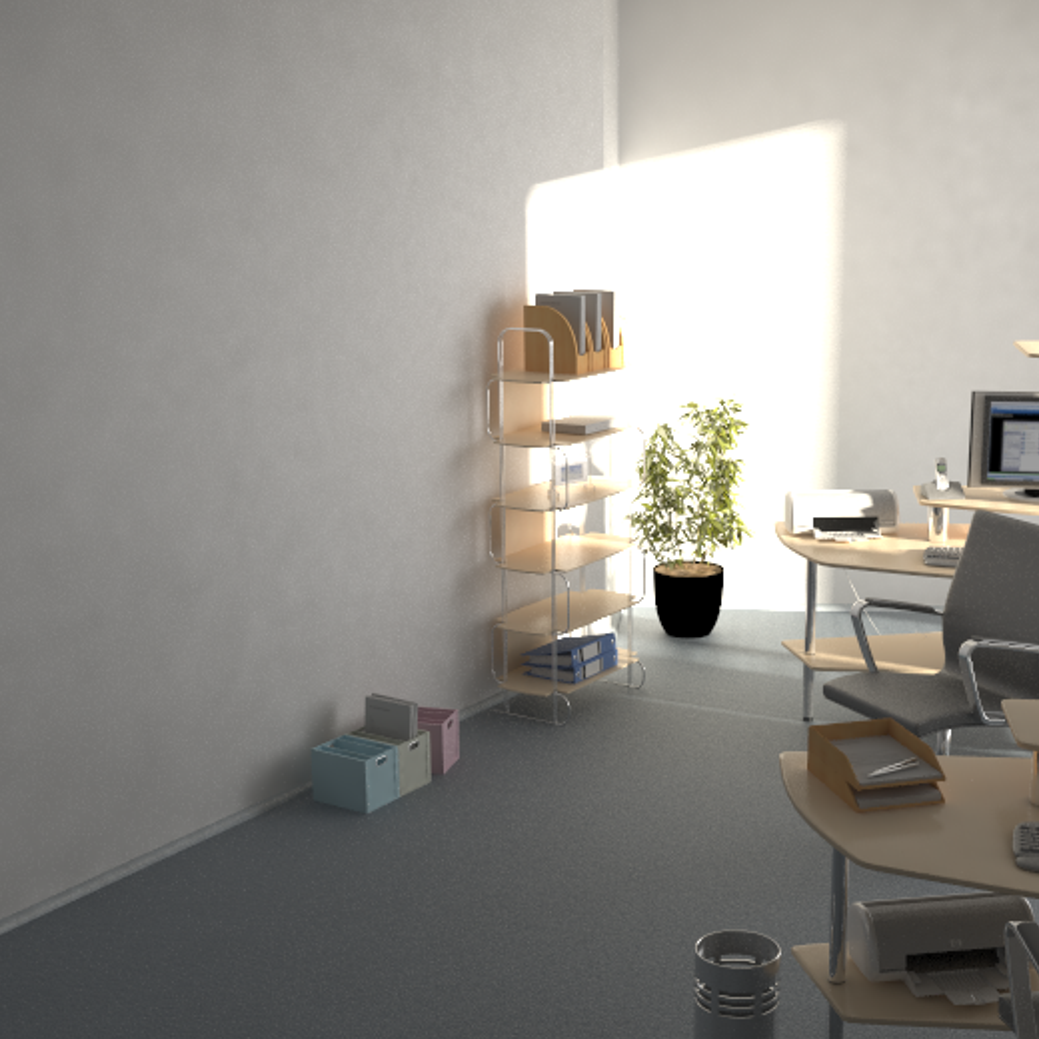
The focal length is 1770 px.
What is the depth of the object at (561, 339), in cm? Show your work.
Opposite edges: (566, 299), (566, 379)
Physical size ~ 31.6 cm
Size in pixels = 379 - 299 = 80 px
Distance from the camera = focal length * physical size / size in pixels = 1770 * 31.6 / 80 = 699.1 cm
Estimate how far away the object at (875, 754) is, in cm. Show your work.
Opposite edges: (807, 768), (935, 754)
Physical size ~ 31.4 cm
Size in pixels = sqrt((935 - 807)**2 + (768 - 754)**2) = 129 px
Distance from the camera = focal length * physical size / size in pixels = 1770 * 31.4 / 129 = 430.8 cm
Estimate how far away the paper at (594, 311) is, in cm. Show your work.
Opposite edges: (594, 288), (600, 350)
Physical size ~ 25.0 cm
Size in pixels = sqrt((600 - 594)**2 + (350 - 288)**2) = 62 px
Distance from the camera = focal length * physical size / size in pixels = 1770 * 25.0 / 62 = 713.7 cm
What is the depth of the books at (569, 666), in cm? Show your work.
Opposite edges: (523, 670), (617, 666)
Physical size ~ 39.1 cm
Size in pixels = sqrt((617 - 523)**2 + (670 - 666)**2) = 94 px
Distance from the camera = focal length * physical size / size in pixels = 1770 * 39.1 / 94 = 736.2 cm
